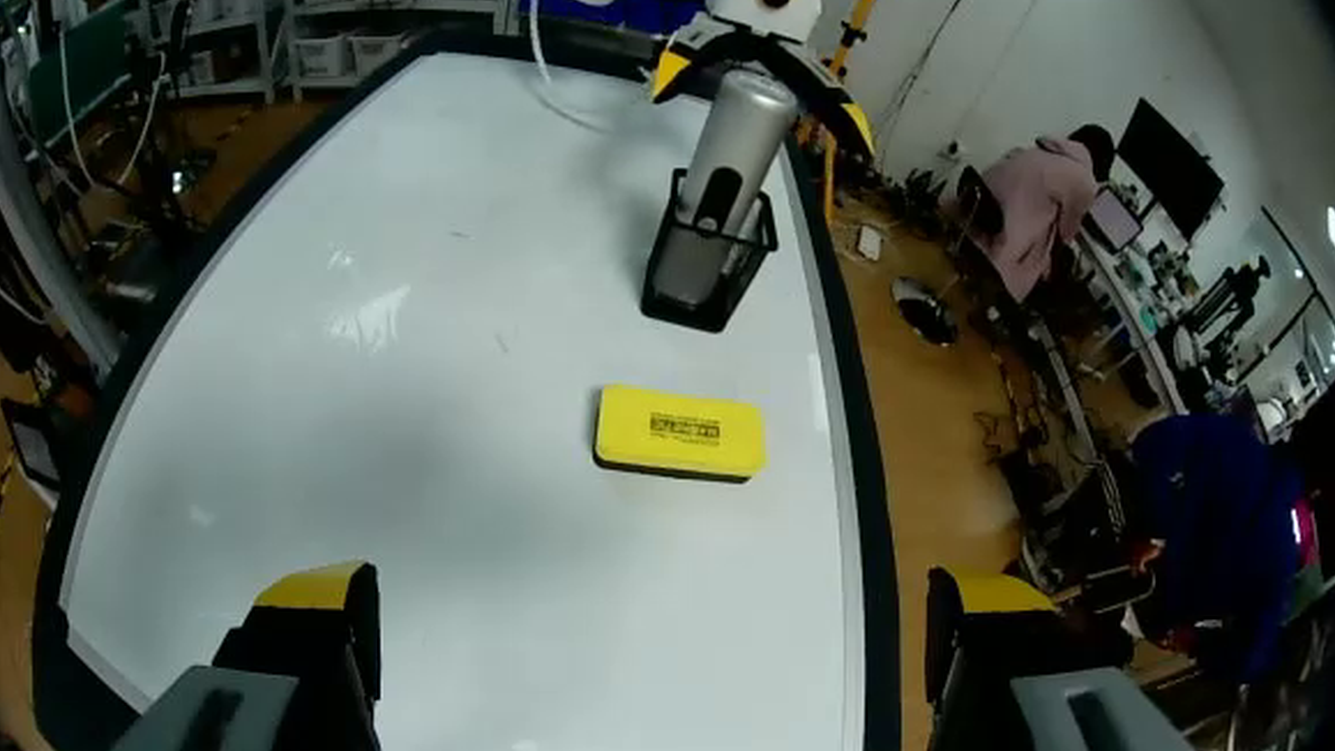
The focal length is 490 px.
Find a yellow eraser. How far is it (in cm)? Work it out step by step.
Pixel: (649, 431)
Endpoints: (599, 424), (763, 446)
Apparent span = sqrt((763 - 599)**2 + (446 - 424)**2) = 165 px
Physical span ~ 10.8 cm
Distance from the camera = focal length * physical span / apparent span = 490 * 10.8 / 165 = 32.1 cm
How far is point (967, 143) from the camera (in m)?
2.255
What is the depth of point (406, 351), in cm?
31.6
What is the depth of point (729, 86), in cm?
27.8
